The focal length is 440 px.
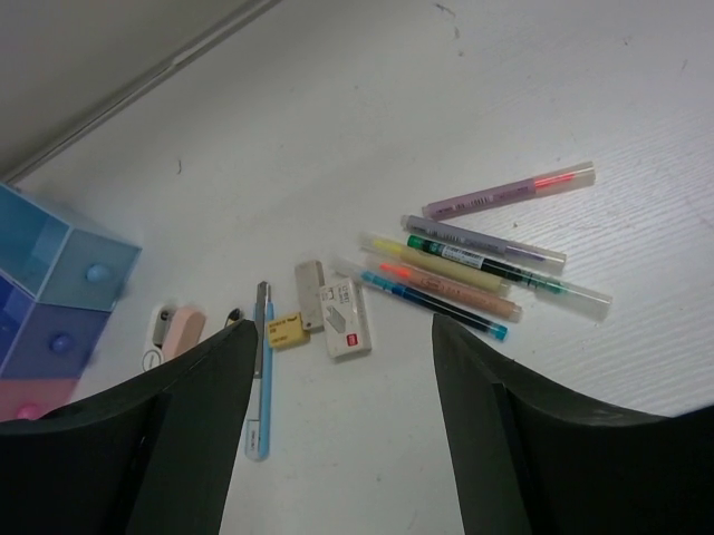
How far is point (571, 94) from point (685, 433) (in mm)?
336

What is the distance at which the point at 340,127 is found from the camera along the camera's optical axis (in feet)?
1.275

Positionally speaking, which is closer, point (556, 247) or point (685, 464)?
point (685, 464)

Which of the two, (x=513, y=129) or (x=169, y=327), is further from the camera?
(x=169, y=327)

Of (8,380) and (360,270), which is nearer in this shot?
(360,270)

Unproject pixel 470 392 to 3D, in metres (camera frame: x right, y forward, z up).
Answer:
(0.025, 0.099, -0.028)

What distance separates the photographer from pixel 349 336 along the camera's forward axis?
326 millimetres

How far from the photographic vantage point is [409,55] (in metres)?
0.377

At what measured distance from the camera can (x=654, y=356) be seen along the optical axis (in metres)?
0.263

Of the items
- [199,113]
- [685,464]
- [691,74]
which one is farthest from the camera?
[199,113]

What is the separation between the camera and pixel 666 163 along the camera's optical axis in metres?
0.282

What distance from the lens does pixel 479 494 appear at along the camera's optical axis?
9.3 cm

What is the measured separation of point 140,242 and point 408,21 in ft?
1.112

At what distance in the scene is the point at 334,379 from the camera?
1.114 ft

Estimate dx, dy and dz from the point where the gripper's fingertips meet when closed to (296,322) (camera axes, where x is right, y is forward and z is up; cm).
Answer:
(-4.4, 20.0, -2.2)

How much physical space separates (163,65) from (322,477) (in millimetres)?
492

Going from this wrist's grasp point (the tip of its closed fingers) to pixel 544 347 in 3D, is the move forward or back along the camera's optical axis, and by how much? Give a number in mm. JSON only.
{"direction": "forward", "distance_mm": 138}

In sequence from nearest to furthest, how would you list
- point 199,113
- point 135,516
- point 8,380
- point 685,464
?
point 685,464 → point 135,516 → point 8,380 → point 199,113

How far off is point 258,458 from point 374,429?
0.337 feet

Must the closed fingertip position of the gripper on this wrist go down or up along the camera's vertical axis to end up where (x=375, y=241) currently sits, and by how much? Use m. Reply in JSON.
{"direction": "up", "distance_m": 0.042}

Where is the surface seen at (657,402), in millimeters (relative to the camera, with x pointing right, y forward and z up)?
(176, 257, -78)

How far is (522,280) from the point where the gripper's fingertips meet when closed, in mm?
185

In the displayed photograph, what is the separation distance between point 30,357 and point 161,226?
164 millimetres

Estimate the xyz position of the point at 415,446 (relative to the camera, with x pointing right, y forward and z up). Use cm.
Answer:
(3.9, 30.5, -12.2)

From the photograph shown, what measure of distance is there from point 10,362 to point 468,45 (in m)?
0.473

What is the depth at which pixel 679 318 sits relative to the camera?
26.2cm

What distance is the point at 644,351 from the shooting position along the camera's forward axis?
26.5 centimetres
